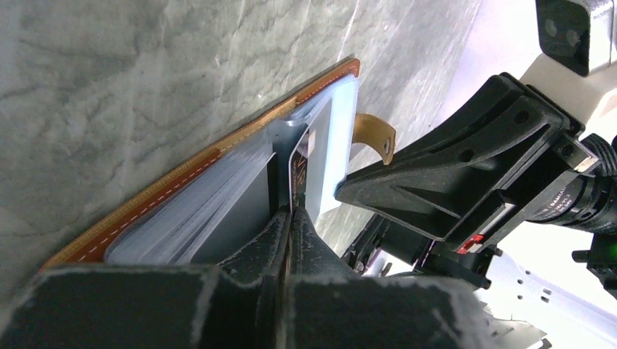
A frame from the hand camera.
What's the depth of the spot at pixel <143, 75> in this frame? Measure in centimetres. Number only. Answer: 7.6
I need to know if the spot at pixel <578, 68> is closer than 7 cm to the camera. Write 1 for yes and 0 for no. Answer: 0
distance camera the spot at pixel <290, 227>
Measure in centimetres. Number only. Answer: 11.5
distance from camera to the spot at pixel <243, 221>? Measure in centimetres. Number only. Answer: 11.2
